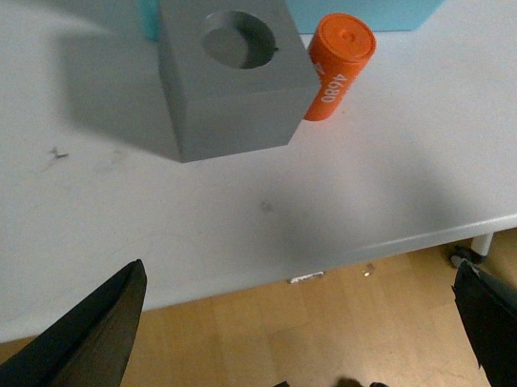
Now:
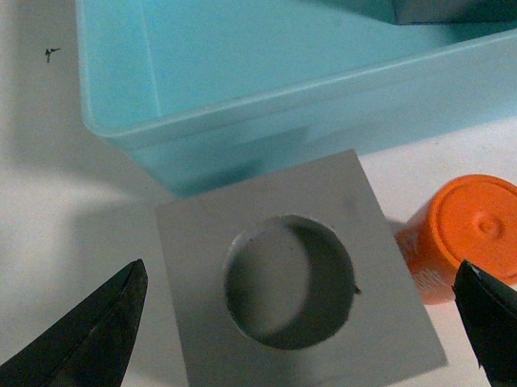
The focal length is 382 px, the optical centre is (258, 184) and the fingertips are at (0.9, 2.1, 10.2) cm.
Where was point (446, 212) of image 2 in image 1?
[327, 26]
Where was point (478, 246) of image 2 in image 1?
[341, 43]
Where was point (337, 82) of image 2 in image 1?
out of view
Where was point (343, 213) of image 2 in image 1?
[271, 16]
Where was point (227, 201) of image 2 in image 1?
[203, 0]
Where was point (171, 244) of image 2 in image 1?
[168, 13]
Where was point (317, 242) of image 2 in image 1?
[254, 34]
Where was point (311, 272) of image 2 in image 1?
[249, 50]
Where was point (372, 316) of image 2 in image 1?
[283, 60]
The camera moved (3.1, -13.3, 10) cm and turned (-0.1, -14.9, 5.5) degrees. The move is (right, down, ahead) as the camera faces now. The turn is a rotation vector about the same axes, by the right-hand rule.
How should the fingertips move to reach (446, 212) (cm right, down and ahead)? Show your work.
Same point in image 1: (327, 26)
Lens distortion: small
With the camera's turn undone = (327, 26) rotated by (0.1, 14.9, -5.5) degrees = (420, 1)
Shift in y = 1 - 212 = -211 px
Pixels from centre = 1 - 184 = -183 px
Depth = (focal length × move down - pixels from centre × move ahead) / shift = (382 × (-13.3) - (-183) × 10) / (-211) = (-5080.6 - (-1830)) / (-211) = -3250.6 / (-211) = 15.4 cm
Right of the camera = (x - centre x) × depth / focal length = (446 - 258) × 15.4 / 382 = 7.6 cm
Down from the camera = (y - centre y) × depth / focal length = (212 - 184) × 15.4 / 382 = 1.1 cm
Offset = (right, down, depth) - fingertips = (7.6, 1.1, 15.4) - (0.9, 2.1, 10.2) = (6.7, -1.0, 5.2) cm
Between the fingers? no
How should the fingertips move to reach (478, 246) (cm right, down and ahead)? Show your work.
Same point in image 1: (341, 43)
Lens distortion: small
With the camera's turn undone = (341, 43) rotated by (0.1, 14.9, -5.5) degrees = (438, 16)
Shift in y = 16 - 246 = -230 px
Pixels from centre = 16 - 184 = -168 px
Depth = (focal length × move down - pixels from centre × move ahead) / shift = (382 × (-13.3) - (-168) × 10) / (-230) = (-5080.6 - (-1680)) / (-230) = -3400.6 / (-230) = 14.8 cm
Right of the camera = (x - centre x) × depth / focal length = (478 - 258) × 14.8 / 382 = 8.5 cm
Down from the camera = (y - centre y) × depth / focal length = (246 - 184) × 14.8 / 382 = 2.4 cm
Offset = (right, down, depth) - fingertips = (8.5, 2.4, 14.8) - (0.9, 2.1, 10.2) = (7.6, 0.3, 4.6) cm
Between the fingers? no
